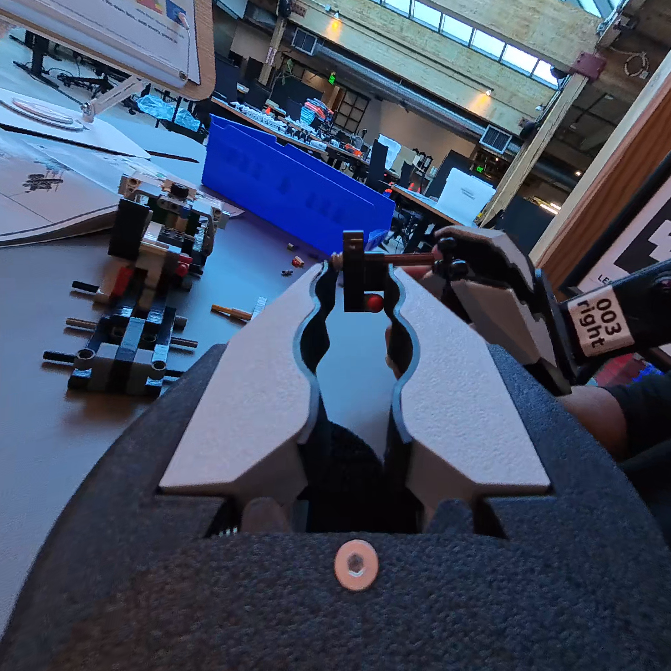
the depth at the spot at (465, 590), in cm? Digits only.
4.9
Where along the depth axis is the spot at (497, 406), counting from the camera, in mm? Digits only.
77
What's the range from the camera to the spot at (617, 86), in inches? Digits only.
157.3
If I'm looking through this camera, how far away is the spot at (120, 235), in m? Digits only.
0.240
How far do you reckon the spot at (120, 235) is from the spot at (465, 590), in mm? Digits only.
263
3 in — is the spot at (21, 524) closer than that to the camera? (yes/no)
no
